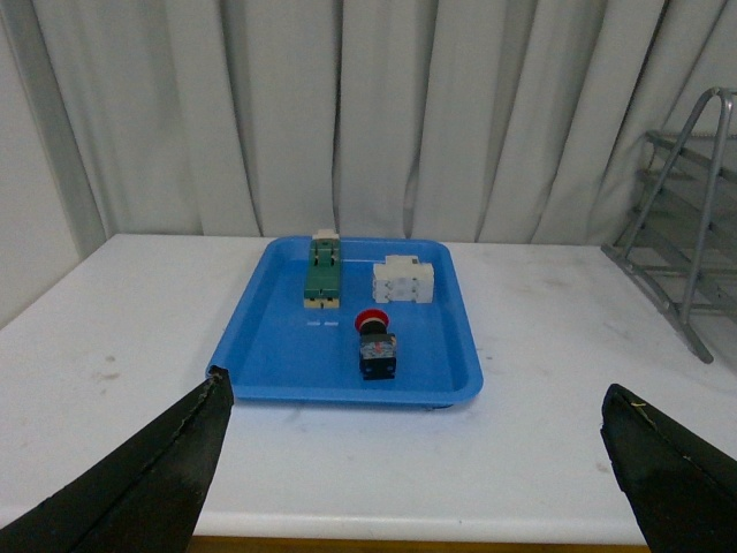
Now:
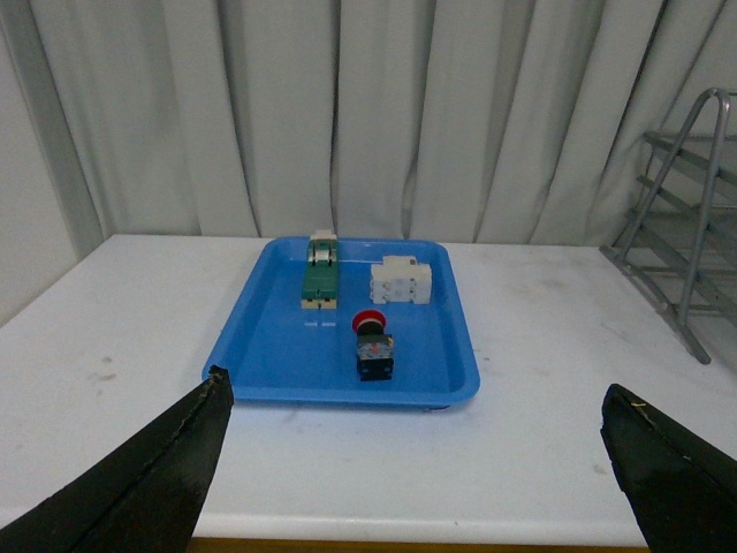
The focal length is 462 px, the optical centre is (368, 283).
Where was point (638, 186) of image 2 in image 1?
[640, 185]
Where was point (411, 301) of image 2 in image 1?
[414, 300]
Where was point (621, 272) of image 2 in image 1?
[623, 271]
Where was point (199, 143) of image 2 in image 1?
[202, 143]
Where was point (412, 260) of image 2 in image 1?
[414, 260]
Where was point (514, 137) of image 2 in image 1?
[516, 137]
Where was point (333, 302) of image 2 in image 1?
[335, 301]
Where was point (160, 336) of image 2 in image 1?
[163, 336]
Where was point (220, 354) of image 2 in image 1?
[223, 353]
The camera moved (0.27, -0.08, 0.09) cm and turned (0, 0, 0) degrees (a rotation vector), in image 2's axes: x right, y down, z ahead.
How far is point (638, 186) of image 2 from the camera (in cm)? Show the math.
Match in image 1: (640, 185)
Lens distortion: small
Without the rotation = (640, 185) rotated by (0, 0, 0) degrees = (640, 185)
Disparity in x = 640 - 638 = 2 px, too small to triangulate
Estimated depth ≈ 66.6 cm
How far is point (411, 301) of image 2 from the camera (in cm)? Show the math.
Match in image 1: (414, 300)
Lens distortion: small
Without the rotation = (414, 300) rotated by (0, 0, 0) degrees = (414, 300)
Disparity in x = 414 - 411 = 3 px, too small to triangulate
Estimated depth ≈ 59.1 cm
